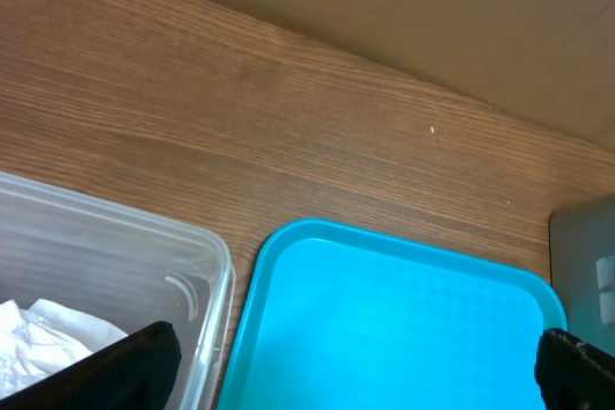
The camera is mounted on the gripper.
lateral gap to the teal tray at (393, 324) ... 3 cm to the right
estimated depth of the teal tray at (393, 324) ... 33 cm
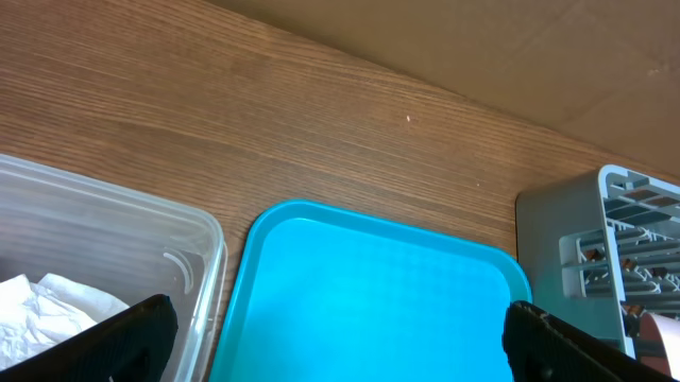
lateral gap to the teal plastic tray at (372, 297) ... 3 cm to the right
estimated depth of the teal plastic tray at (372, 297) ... 33 cm
